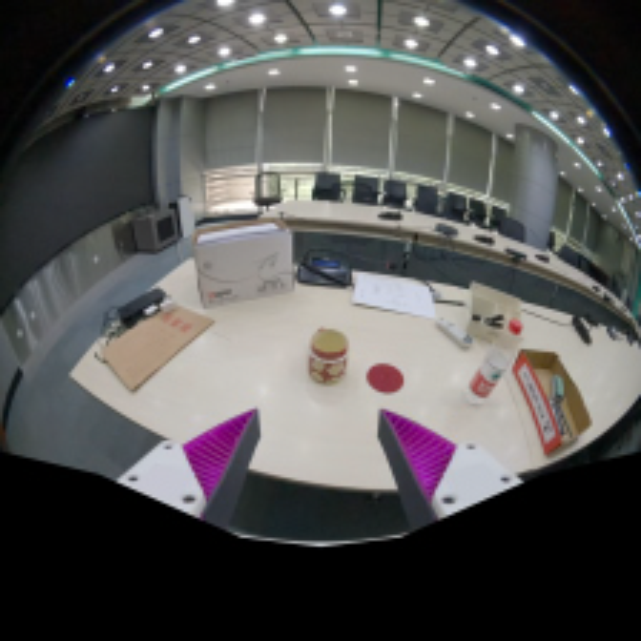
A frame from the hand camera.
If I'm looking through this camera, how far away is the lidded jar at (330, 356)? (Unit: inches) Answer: Approximately 19.7 inches.
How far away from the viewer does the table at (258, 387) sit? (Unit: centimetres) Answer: 52.4 centimetres or so.
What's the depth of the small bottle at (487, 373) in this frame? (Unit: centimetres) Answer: Roughly 44.4 centimetres from the viewpoint.
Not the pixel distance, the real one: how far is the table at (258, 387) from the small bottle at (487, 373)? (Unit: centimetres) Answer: Straight line: 50.5 centimetres.
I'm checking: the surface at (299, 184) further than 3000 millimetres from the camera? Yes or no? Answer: yes
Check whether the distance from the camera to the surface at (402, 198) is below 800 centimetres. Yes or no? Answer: yes
